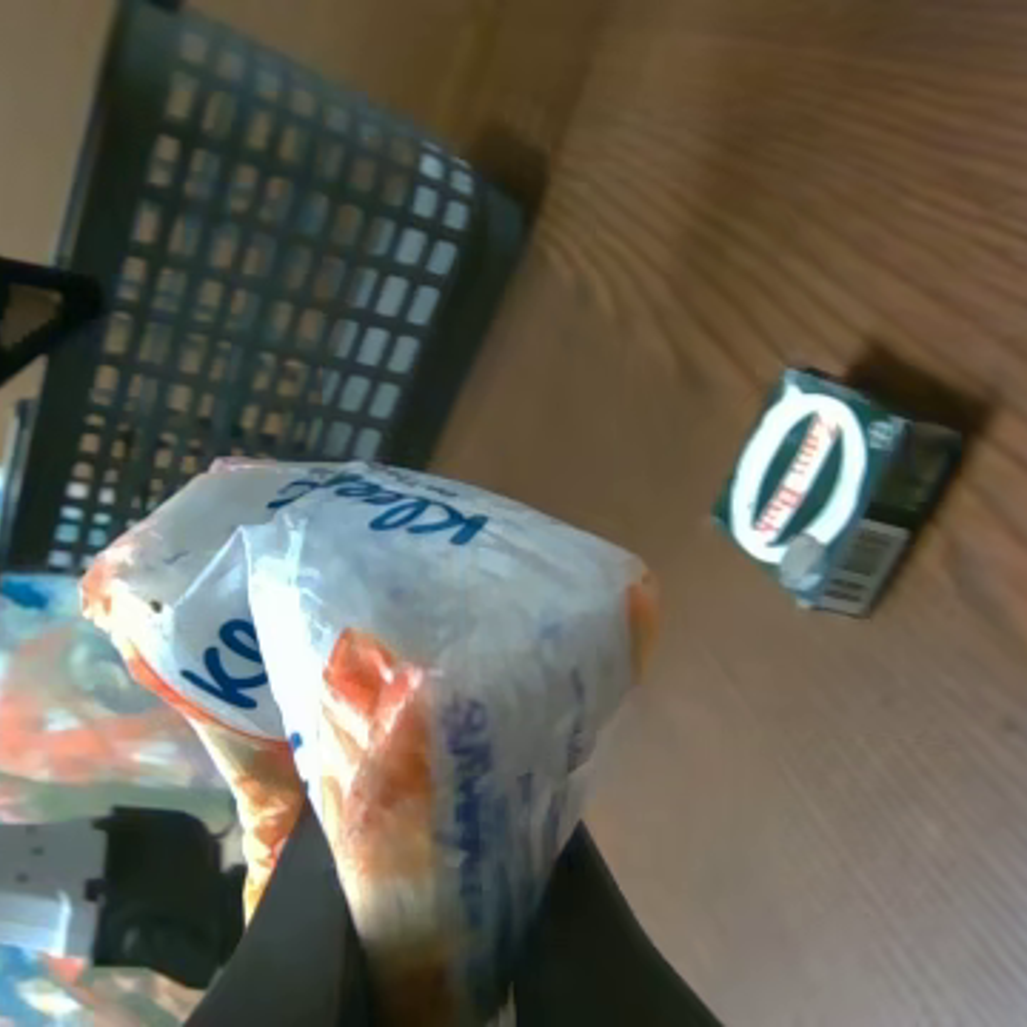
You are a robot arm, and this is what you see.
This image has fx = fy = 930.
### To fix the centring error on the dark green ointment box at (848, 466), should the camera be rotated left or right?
Right.

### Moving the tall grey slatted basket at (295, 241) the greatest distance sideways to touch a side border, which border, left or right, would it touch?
Right.

